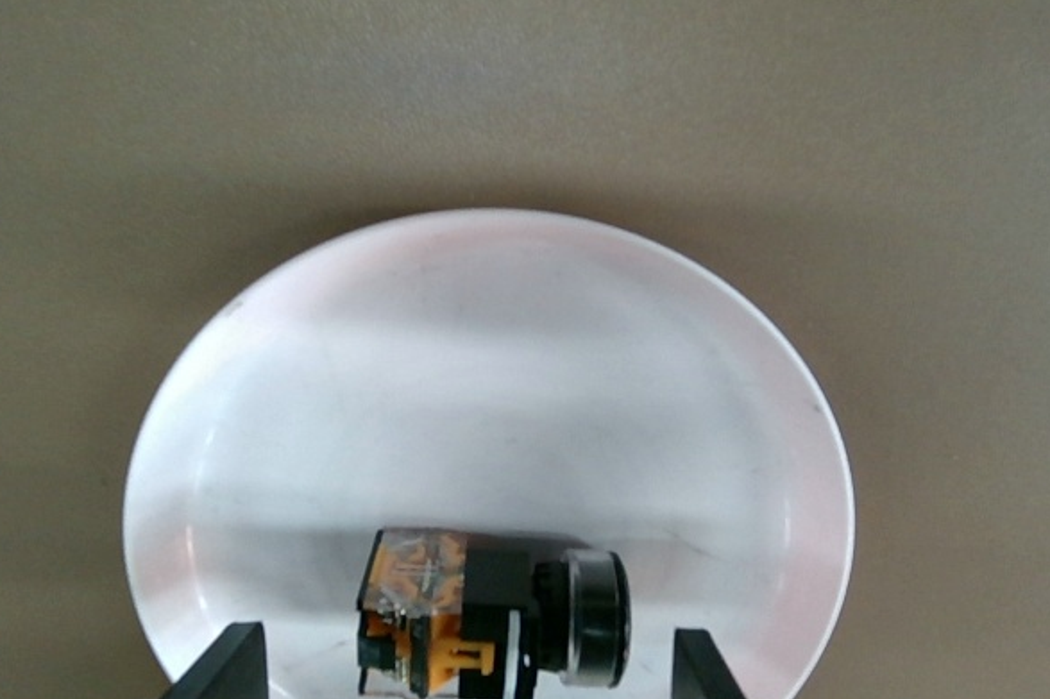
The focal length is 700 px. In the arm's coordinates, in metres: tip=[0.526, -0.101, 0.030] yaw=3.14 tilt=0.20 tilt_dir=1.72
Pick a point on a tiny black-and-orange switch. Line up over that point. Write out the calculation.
Tiny black-and-orange switch: pixel (482, 614)
Spot straight below the gripper: (476, 641)
Error right in the picture: about 0.001 m
Error up in the picture: about 0.007 m
Picture right, in the arm's axes = (cos(yaw), sin(yaw)) = (cos(3.14), sin(3.14)) = (-1.000, 0.002)
Picture up, in the arm's axes = (-sin(yaw), cos(yaw)) = (-0.002, -1.000)
Move = error right * picture right + error up * picture up = 0.001 * (-1.000, 0.002) + 0.007 * (-0.002, -1.000) = (-0.001, -0.007) m
Target = tip + move = (0.526, -0.101) + (-0.001, -0.007) = (0.525, -0.108) m
Distance to move = sqrt((-0.001)^2 + (-0.007)^2) = 0.007 m
Lined up before moving (within 0.02 m)? 0.007 < 0.02, so yes
